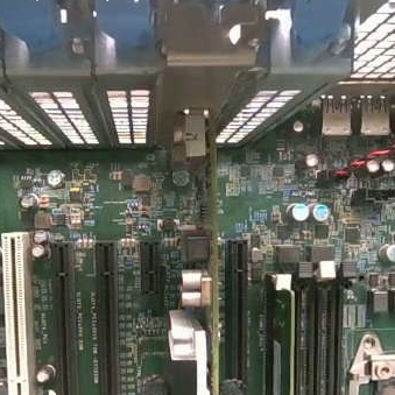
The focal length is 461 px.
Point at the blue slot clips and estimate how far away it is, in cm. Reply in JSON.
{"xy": [122, 7], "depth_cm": 9.4}
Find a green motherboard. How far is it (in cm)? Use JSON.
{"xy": [375, 240], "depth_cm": 22.3}
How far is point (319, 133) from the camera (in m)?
0.210
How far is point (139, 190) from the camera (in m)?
0.216
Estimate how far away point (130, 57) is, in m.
0.106
